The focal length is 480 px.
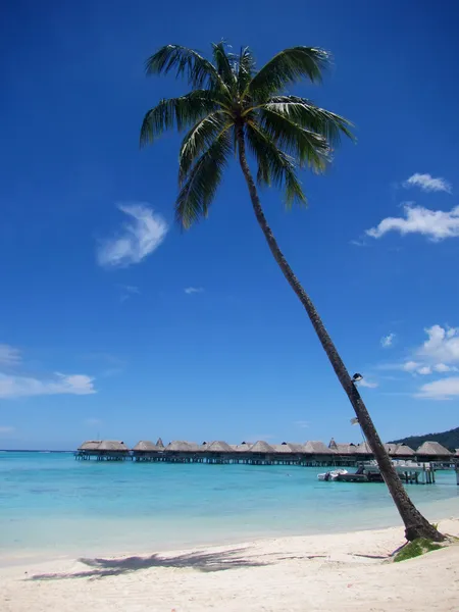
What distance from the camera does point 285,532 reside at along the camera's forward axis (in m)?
13.5

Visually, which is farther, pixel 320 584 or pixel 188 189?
pixel 188 189

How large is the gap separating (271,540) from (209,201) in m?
8.17

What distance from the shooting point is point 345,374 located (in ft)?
26.5

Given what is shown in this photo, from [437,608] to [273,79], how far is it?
9.29 meters

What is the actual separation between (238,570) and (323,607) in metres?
3.11

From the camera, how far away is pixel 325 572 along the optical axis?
21.0 feet

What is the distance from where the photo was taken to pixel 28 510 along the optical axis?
18.3m

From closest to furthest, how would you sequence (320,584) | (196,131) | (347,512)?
(320,584), (196,131), (347,512)

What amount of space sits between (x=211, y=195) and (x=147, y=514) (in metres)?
12.6

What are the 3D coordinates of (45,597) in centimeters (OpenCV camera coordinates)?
(-247, 390, 640)

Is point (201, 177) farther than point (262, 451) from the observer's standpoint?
No

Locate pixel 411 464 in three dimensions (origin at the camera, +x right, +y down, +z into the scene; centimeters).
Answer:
(1401, 1221, 3675)

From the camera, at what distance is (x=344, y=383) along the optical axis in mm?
8062

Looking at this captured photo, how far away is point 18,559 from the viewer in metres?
10.2

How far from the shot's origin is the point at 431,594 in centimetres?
460

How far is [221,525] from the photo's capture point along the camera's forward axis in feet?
49.1

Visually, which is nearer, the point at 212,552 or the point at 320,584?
the point at 320,584

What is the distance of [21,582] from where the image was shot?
7.57 metres

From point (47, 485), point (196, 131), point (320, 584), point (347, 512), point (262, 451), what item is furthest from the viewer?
point (262, 451)

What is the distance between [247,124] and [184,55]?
1.88 meters

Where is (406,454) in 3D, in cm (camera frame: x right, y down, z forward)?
(1932, 1620, 5212)

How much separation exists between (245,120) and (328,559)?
8.46 metres
